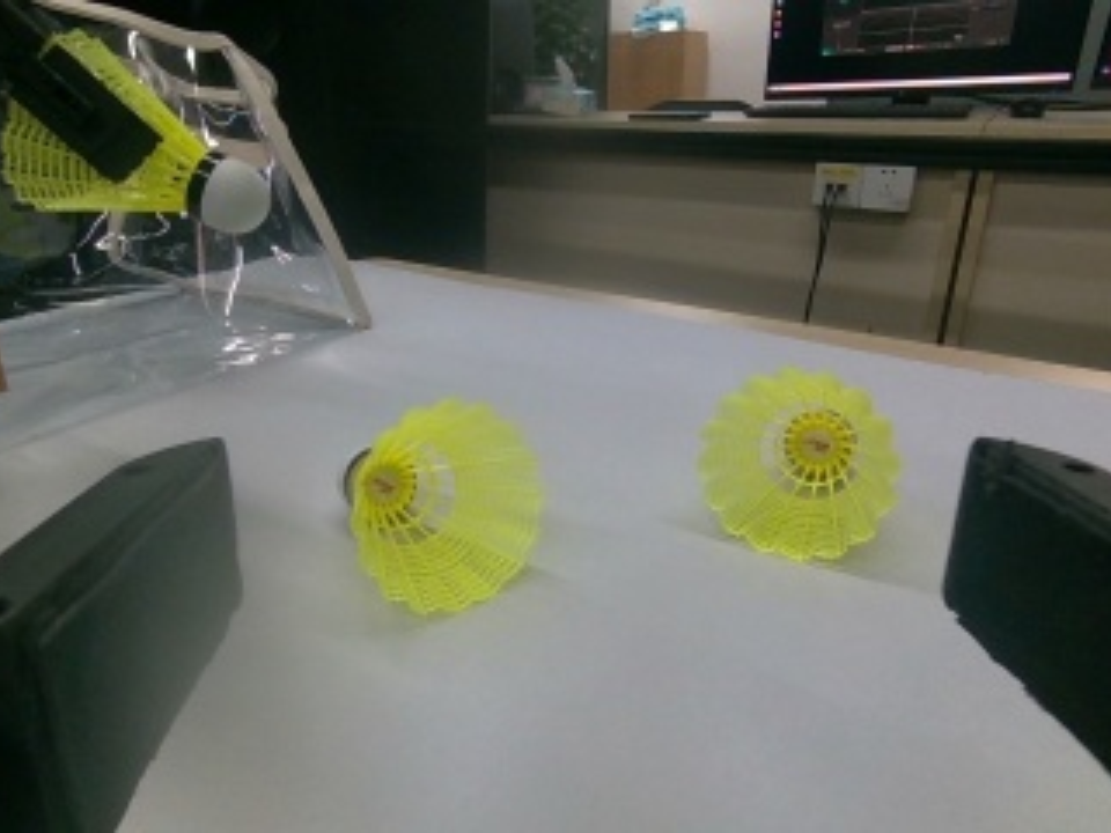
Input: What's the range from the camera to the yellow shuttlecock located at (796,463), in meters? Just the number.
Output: 0.260
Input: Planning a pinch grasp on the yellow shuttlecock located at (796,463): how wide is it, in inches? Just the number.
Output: 2.4
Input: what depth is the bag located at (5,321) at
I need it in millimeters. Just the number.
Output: 376
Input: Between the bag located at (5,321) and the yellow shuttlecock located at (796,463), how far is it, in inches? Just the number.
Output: 14.9
